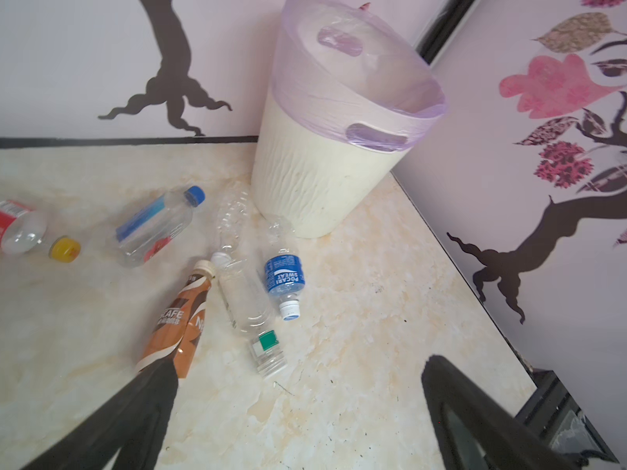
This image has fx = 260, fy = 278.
Seen from the camera, does reaching the blue-labelled bottle @ <283, 277> from its right put the hand between the blue-capped bottle @ <155, 228> and the blue-labelled bottle @ <283, 277>?
No

If a robot that mixes up left and right were told to grab the one on the right in this view, which of the blue-labelled bottle @ <283, 277> or the red-labelled bottle @ <4, 228> would it grab?
The red-labelled bottle

To turn away from the brown-labelled bottle @ <178, 321>, should the wrist camera pan right or left?
Right

Looking from the camera, should the label 'the blue-capped bottle @ <155, 228> is on the left of the red-labelled bottle @ <4, 228>' be rejected?
Yes

